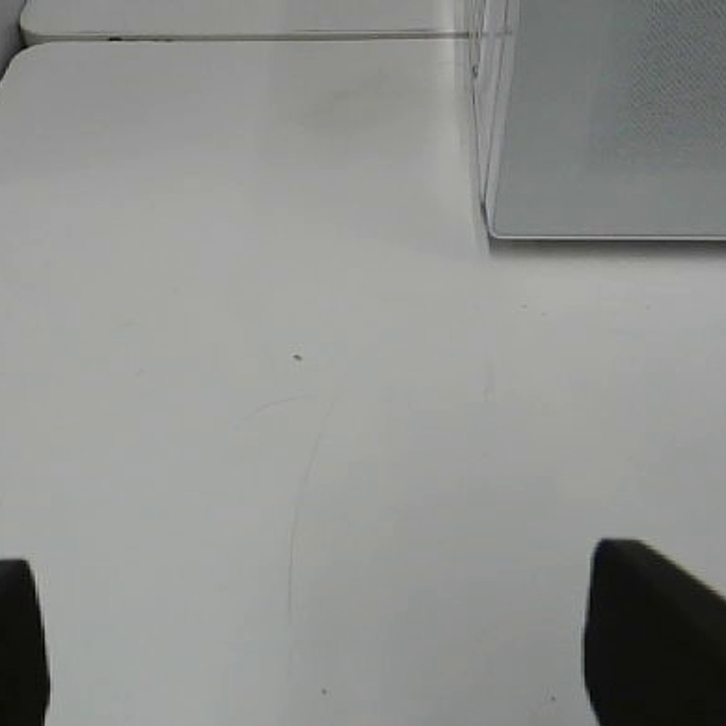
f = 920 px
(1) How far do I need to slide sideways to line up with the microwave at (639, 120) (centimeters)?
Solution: Right 16.6 cm
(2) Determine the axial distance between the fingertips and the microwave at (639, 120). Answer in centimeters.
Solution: 37.4 cm
